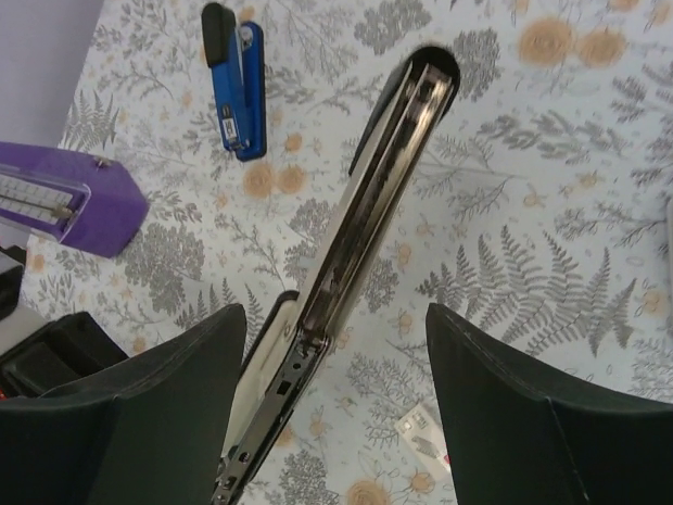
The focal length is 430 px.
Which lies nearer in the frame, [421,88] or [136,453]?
[136,453]

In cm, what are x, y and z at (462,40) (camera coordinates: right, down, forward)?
(10.9, -18.3, 36.8)

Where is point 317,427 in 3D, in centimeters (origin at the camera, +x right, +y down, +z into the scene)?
(-1.8, 16.3, 39.4)

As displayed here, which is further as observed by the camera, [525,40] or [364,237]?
[525,40]

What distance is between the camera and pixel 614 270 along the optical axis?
0.989 feet

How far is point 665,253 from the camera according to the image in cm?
28.9

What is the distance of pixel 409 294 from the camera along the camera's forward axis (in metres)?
0.367

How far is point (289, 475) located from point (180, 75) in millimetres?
469

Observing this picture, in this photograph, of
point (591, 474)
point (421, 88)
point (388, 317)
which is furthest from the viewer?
point (388, 317)

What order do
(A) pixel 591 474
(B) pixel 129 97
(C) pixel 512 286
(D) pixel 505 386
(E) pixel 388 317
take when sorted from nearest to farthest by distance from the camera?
(A) pixel 591 474
(D) pixel 505 386
(C) pixel 512 286
(E) pixel 388 317
(B) pixel 129 97

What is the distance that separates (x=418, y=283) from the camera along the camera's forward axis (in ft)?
1.196

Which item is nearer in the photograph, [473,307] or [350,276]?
[350,276]

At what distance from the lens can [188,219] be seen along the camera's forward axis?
493 millimetres

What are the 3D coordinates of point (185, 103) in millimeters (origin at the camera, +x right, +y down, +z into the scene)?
(-182, -179, 515)

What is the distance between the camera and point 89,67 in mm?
611

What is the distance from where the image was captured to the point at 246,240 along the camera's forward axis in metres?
0.452

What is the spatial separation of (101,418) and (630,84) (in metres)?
0.380

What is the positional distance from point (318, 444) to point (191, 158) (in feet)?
1.130

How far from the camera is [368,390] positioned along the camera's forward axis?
37.5 cm

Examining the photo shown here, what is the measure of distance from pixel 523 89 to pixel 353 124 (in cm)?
15.0

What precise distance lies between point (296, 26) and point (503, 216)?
29.4 centimetres

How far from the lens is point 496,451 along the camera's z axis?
0.283 ft

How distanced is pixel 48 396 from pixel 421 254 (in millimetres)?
318
